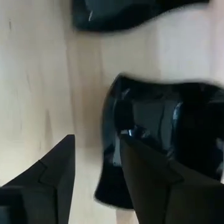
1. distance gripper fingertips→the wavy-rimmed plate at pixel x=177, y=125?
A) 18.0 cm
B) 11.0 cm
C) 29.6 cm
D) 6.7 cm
D) 6.7 cm
